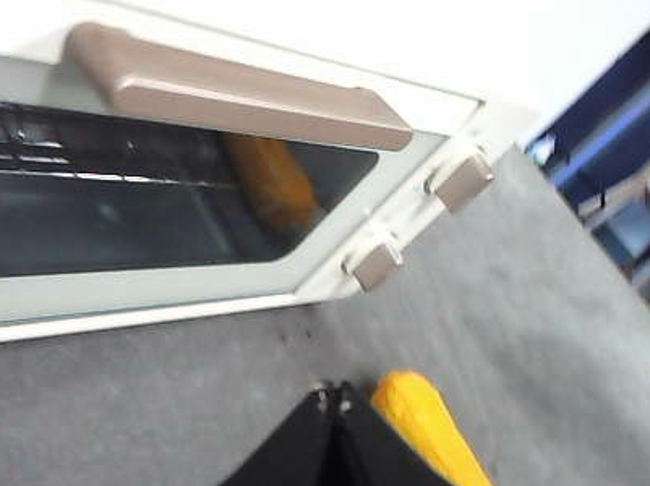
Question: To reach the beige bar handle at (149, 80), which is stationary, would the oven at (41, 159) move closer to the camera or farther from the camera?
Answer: closer

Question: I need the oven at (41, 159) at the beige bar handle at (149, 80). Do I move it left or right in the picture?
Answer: right

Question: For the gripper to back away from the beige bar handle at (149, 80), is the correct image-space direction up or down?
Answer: down

